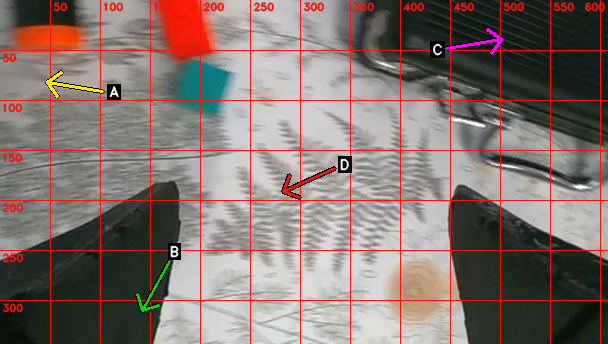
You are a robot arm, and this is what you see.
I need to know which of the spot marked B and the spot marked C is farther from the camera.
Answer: the spot marked C
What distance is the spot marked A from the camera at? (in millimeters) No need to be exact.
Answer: roughly 293 mm
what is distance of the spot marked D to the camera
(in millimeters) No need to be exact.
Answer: roughly 333 mm
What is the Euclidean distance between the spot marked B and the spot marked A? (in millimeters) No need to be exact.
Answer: roughly 218 mm
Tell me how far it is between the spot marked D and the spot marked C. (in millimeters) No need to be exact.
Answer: roughly 153 mm
